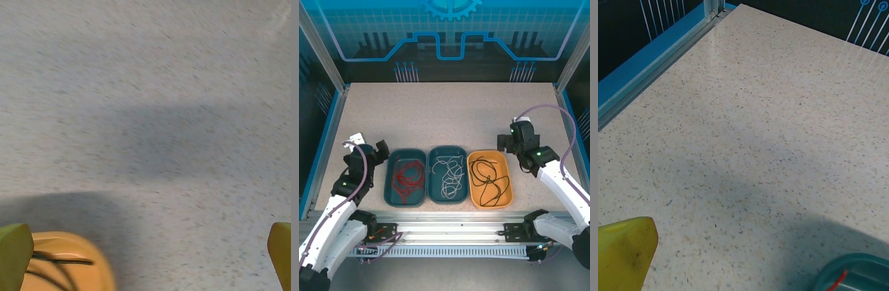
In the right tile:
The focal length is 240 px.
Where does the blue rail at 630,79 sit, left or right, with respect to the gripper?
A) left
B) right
A
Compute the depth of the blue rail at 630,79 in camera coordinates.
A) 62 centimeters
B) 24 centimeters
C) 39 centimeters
C
